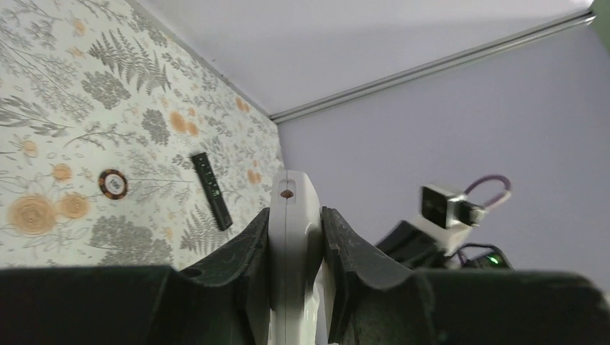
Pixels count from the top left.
I'm checking: the point at (x=333, y=50) further than 190cm from the camera?
no
I'm checking: the point at (x=138, y=172) further than 28cm from the camera?
yes
I'm checking: the point at (x=491, y=117) further than 40cm from the camera?
yes
I'm checking: the point at (x=349, y=59) further than 65cm from the camera?
yes
I'm checking: the point at (x=93, y=50) further than 22cm from the camera?
yes
